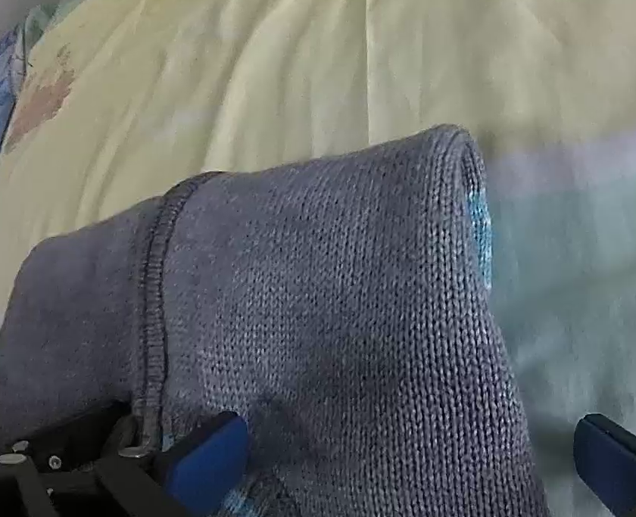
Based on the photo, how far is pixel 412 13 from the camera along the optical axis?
9.36 inches

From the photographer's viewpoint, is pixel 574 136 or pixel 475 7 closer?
pixel 574 136

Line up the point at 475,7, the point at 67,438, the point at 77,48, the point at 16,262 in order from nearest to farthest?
the point at 67,438 → the point at 475,7 → the point at 16,262 → the point at 77,48

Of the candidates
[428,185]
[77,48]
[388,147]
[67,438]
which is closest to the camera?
[428,185]

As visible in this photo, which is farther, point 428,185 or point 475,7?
point 475,7

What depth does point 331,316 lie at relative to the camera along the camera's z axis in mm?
150

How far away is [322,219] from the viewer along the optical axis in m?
0.16

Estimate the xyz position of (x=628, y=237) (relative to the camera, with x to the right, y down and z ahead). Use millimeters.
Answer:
(95, -7, 156)

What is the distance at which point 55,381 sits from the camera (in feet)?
0.72

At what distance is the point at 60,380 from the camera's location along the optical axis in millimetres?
218

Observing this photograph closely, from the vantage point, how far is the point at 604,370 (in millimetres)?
149

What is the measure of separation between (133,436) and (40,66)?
1.595 feet

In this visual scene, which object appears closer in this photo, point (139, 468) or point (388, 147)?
point (139, 468)

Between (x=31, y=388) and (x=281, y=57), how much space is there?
201 mm

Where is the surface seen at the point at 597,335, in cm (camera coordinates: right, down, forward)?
(8.3, 2.3, 15.3)

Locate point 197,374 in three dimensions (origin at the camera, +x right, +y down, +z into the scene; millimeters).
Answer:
(-38, 35, 170)

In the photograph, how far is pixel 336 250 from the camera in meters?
0.15

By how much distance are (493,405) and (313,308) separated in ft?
0.18

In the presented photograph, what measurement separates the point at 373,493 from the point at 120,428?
0.328ft

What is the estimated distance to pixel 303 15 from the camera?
282 mm

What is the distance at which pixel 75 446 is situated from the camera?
7.36 inches

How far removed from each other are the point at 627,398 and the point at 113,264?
188mm
